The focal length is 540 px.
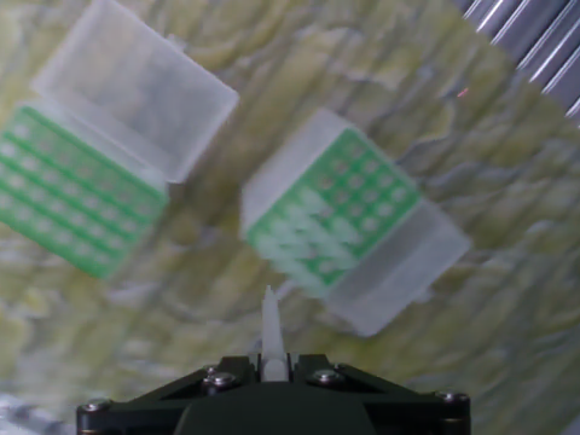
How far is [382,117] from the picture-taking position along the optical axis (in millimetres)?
555

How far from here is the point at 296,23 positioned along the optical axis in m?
0.513

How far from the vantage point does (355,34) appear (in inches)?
20.59

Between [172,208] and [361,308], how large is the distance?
0.217 m

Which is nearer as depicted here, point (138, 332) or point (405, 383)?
point (138, 332)

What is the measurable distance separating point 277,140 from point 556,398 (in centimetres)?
49.7

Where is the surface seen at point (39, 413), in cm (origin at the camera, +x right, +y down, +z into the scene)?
(-28.5, 22.3, 62.3)

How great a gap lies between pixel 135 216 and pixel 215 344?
250 millimetres

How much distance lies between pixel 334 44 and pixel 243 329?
0.323 metres

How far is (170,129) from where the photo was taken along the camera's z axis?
53.2 cm

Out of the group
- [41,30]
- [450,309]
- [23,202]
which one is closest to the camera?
[23,202]

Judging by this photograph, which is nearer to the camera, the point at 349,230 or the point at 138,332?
the point at 349,230

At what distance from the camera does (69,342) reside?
59.8cm

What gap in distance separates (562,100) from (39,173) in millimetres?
508

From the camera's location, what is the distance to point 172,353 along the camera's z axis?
619 mm

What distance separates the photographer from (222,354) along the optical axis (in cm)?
62.8

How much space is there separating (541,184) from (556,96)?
0.095 meters

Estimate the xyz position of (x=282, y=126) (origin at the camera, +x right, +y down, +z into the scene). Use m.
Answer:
(-0.008, -0.091, 0.545)

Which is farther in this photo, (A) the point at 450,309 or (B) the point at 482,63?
(A) the point at 450,309

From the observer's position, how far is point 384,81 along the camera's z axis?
21.34 inches

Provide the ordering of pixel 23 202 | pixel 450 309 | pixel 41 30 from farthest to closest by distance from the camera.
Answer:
pixel 450 309 > pixel 41 30 > pixel 23 202

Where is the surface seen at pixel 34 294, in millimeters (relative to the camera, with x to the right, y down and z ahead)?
(-269, 81, 574)

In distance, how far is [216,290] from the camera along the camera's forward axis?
0.599 m
